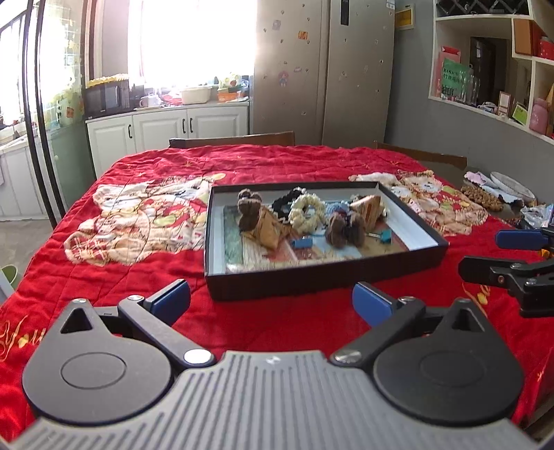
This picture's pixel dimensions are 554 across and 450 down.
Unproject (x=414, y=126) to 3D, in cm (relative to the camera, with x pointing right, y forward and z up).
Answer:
(86.7, 134.8, 58.0)

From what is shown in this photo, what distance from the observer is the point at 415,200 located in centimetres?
48.6

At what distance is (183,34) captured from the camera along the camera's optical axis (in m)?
1.735

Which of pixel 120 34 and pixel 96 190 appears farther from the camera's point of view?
pixel 120 34

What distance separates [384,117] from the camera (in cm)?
152.9

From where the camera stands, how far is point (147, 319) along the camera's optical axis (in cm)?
7.8

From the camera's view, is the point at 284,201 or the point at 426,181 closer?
the point at 284,201

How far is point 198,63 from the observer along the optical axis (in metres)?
1.893

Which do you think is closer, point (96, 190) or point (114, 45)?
point (96, 190)

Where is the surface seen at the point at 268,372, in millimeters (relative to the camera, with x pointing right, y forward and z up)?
(-1, 55, -37)

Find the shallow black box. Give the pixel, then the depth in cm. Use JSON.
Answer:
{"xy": [324, 277], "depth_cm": 27.0}

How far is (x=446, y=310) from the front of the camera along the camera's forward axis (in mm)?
82

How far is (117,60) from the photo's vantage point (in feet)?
5.455

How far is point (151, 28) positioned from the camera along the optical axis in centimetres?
164.0

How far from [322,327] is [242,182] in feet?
1.195

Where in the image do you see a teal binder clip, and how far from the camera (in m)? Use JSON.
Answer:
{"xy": [384, 236], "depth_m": 0.360}

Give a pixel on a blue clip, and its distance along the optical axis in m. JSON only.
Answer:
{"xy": [301, 242], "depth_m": 0.341}

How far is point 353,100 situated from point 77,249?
1618mm

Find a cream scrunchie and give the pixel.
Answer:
[306, 213]

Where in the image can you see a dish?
[509,183]

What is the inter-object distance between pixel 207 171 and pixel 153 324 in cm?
54.2

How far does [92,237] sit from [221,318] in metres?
0.269

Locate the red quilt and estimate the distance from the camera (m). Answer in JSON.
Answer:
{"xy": [139, 277], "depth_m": 0.282}
